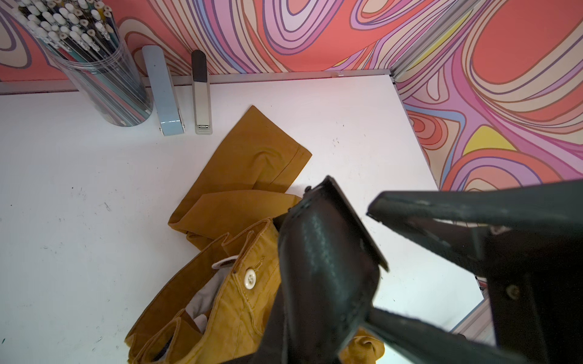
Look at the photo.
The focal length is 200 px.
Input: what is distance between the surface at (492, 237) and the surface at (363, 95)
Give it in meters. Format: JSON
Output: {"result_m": 0.618}
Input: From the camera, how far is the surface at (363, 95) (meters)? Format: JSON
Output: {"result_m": 0.643}
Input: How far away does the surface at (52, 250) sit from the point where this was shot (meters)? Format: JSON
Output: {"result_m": 0.308}
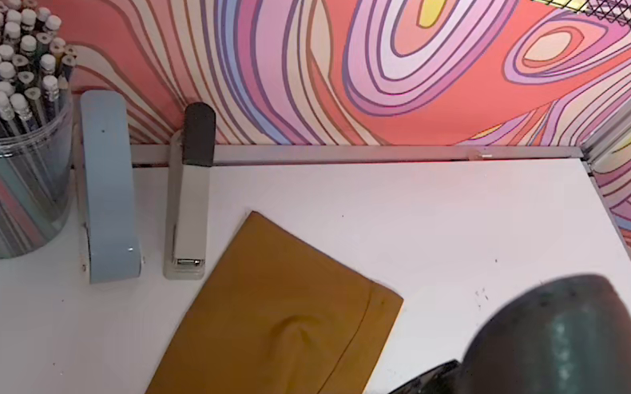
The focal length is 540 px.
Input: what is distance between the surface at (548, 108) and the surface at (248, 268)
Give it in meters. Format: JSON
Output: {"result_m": 0.486}
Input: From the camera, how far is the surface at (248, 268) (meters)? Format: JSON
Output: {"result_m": 0.561}
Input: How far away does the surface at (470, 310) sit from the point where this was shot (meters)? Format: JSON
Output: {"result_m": 0.615}
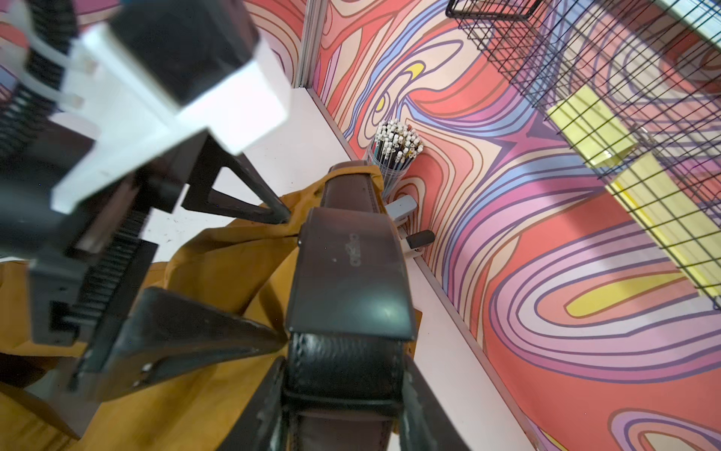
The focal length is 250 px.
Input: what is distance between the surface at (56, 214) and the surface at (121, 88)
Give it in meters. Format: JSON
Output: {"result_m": 0.047}
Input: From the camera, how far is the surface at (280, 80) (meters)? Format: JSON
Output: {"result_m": 0.092}
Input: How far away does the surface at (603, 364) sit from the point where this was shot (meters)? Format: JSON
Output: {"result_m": 0.367}
